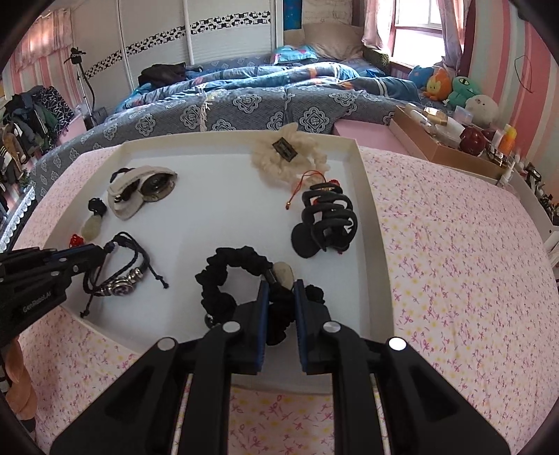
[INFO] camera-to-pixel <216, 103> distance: 21 in
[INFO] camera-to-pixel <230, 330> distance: 3 in
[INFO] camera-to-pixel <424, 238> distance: 7 in
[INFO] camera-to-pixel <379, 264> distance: 5 in
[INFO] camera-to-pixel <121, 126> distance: 21 in
